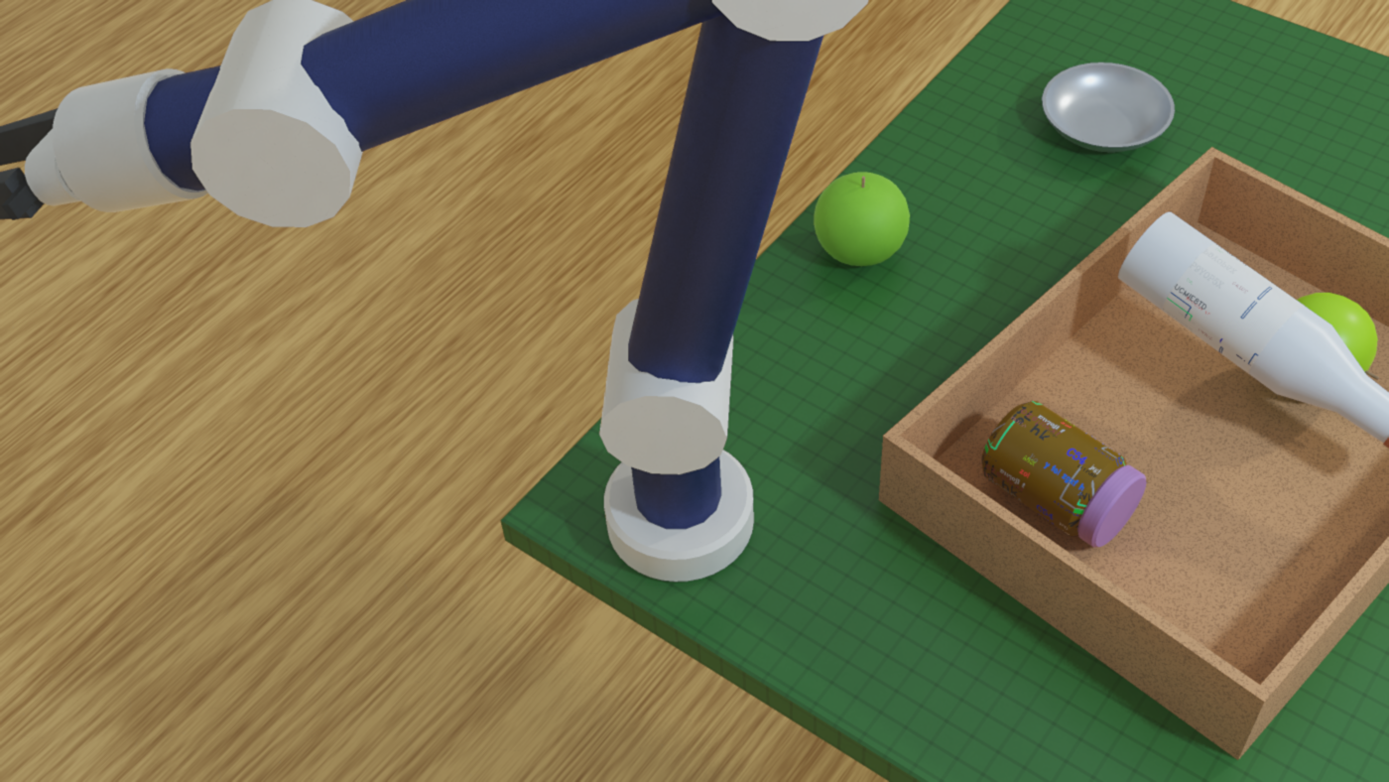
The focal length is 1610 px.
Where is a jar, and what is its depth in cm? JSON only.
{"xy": [1063, 473], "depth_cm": 110.0}
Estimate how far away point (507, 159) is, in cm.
246.5
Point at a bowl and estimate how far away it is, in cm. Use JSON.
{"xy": [1107, 106], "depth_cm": 143.0}
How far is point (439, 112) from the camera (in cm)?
80.9
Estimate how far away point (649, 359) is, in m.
0.993
